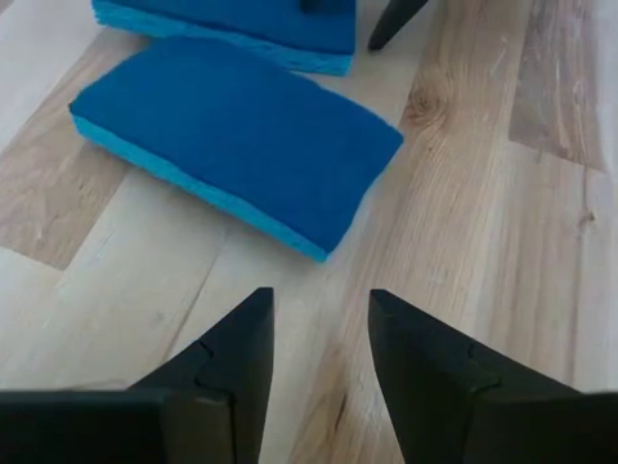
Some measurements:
is the gripper right of the blue sponge seen at (272,147) Answer: yes
Compute the depth of the blue sponge seen at (272,147) in camera coordinates. In cm, please. No need to be exact. Don't use digits. Answer: fourteen centimetres
